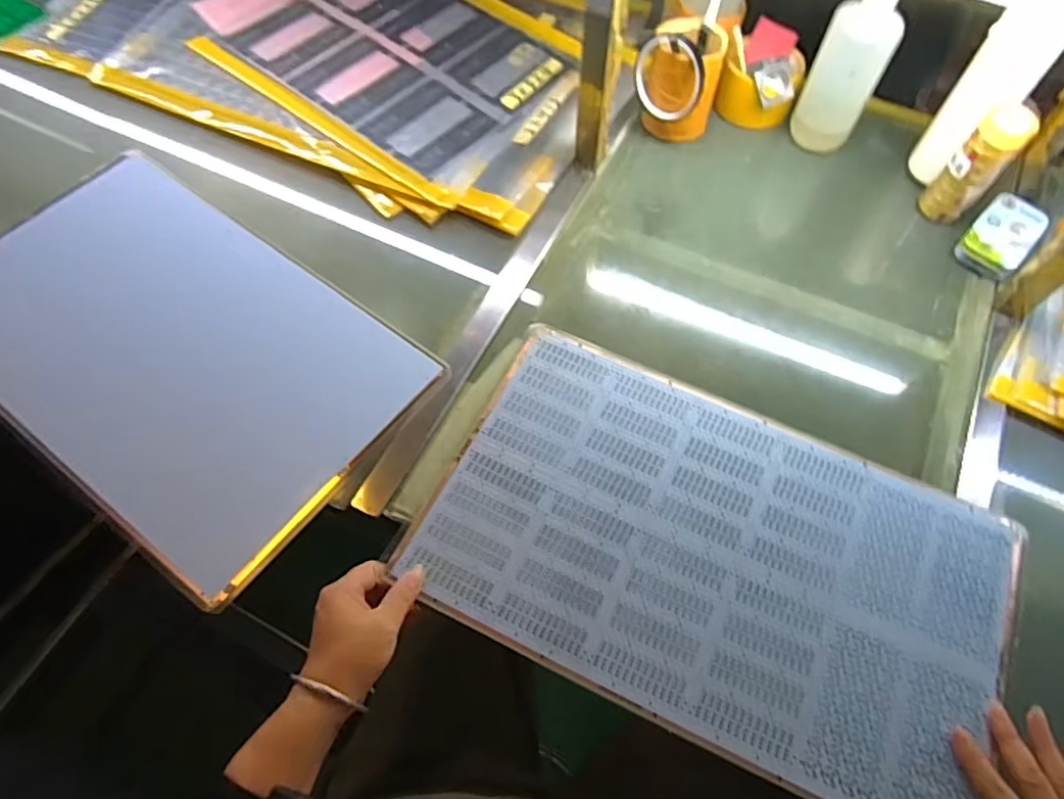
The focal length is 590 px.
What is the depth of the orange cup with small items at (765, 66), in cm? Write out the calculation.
Endpoints: (770, 18), (744, 129)
Real size ≈ 14.0 cm
Size in pixels = sqrt((770 - 744)^2 + (129 - 18)^2) = 114 px
Depth = focal length * real size / size in pixels = 590 * 14.0 / 114 = 72.5 cm
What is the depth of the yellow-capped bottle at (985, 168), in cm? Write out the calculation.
Endpoints: (1031, 102), (927, 219)
Real size ≈ 17.1 cm
Size in pixels = sqrt((1031 - 927)^2 + (219 - 102)^2) = 157 px
Depth = focal length * real size / size in pixels = 590 * 17.1 / 157 = 64.3 cm
